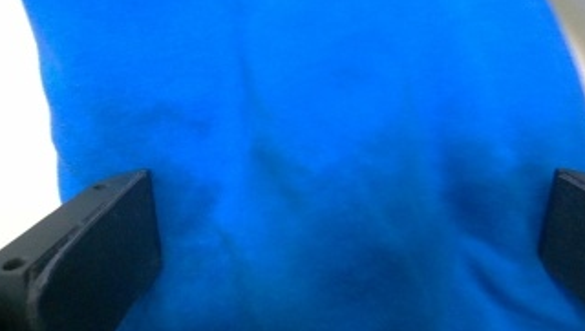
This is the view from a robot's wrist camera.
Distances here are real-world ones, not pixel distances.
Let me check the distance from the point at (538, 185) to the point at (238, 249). I'd say 2.7 inches.
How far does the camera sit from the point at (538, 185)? Roughly 3.4 inches from the viewpoint.
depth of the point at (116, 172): 3.5 inches.
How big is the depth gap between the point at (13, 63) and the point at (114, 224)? 1.2 inches, approximately.
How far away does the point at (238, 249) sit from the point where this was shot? That's 3.4 inches.
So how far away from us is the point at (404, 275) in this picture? Its depth is about 3.4 inches.
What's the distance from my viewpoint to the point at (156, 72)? Its depth is about 3.5 inches.
